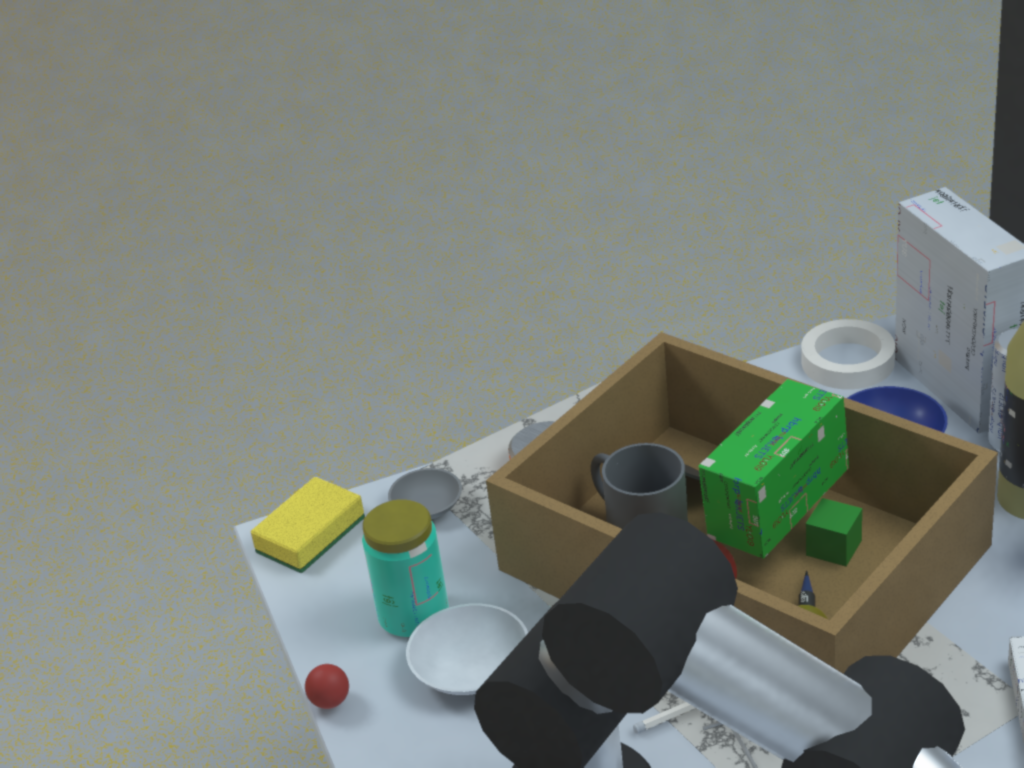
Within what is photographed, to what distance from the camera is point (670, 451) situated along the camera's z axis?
1.851m

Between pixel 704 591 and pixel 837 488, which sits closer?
pixel 704 591

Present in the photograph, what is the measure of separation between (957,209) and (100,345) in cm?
197.3

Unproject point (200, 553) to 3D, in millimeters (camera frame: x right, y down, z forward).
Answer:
(-504, 274, 2933)

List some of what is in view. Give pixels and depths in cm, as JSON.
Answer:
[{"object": "jar", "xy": [403, 565], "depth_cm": 174.6}, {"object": "pencil", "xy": [662, 717], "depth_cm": 167.5}]

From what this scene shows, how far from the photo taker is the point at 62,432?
3243 mm

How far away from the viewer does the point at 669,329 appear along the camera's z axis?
3.304 m

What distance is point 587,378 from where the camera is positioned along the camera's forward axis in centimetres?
320.8

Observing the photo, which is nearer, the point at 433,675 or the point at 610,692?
the point at 610,692

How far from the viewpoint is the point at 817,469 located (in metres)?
1.790

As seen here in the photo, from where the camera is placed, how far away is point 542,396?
3.179 meters

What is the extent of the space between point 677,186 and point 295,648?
2.088 m

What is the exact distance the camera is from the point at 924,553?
5.536 ft

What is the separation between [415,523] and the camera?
1753mm

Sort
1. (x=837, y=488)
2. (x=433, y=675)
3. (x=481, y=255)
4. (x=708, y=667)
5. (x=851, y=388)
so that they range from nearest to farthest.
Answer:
(x=708, y=667) < (x=433, y=675) < (x=837, y=488) < (x=851, y=388) < (x=481, y=255)

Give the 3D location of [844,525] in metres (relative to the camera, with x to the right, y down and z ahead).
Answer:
(0.331, 0.141, 1.805)

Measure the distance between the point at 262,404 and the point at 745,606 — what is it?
1.744m

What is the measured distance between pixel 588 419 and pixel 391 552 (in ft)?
0.913
